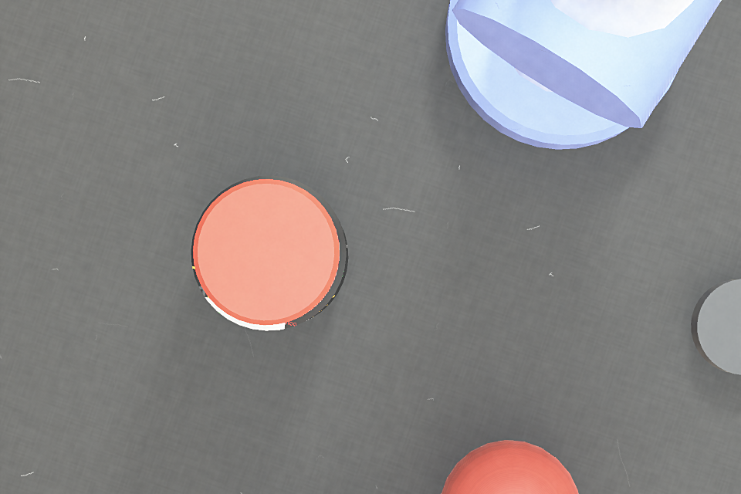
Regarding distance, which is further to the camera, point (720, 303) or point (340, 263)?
point (720, 303)

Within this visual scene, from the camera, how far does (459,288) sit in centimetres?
86.1

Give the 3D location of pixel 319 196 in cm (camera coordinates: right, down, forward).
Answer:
(-2.2, -2.2, 78.1)

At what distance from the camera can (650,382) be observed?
860 millimetres

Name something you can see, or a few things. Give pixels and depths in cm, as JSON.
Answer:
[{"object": "jar", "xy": [269, 253], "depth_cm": 76.1}]

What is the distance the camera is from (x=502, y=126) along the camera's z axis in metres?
0.835

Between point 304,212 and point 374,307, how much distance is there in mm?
112

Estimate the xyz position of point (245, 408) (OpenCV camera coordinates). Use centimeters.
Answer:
(-5.9, 7.6, 85.9)

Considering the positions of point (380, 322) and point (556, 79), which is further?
point (380, 322)

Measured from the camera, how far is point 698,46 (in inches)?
33.99

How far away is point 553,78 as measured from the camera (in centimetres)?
69.2

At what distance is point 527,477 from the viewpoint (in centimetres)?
80.4

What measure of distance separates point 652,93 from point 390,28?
22.7cm

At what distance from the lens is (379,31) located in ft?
2.833

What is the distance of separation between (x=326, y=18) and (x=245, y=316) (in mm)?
175

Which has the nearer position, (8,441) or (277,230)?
(277,230)

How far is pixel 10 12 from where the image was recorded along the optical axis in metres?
0.864
